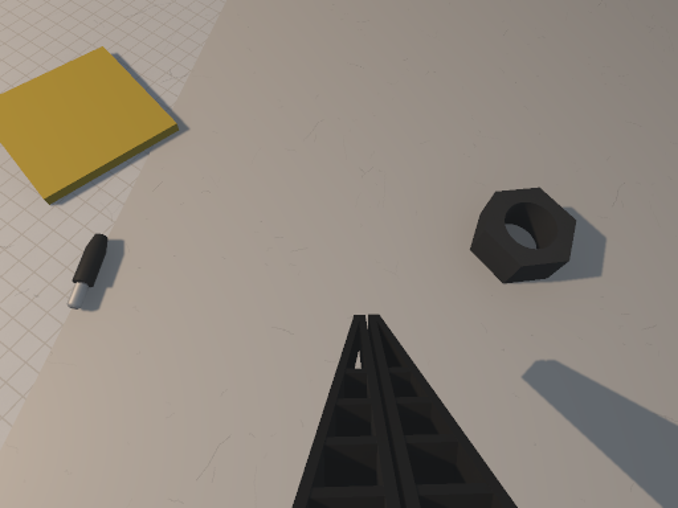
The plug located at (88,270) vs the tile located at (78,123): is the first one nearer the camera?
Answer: yes
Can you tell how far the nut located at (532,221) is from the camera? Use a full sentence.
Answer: The distance between the lens and the nut located at (532,221) is 21.8cm.
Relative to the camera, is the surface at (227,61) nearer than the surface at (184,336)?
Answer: no
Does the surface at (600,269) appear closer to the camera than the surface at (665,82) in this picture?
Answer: yes
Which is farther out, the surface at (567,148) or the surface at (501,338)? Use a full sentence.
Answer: Of the surface at (567,148) and the surface at (501,338), the more distant from the viewpoint is the surface at (567,148).
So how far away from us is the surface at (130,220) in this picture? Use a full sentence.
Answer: From where the picture was taken, the surface at (130,220) is about 21.3cm away.
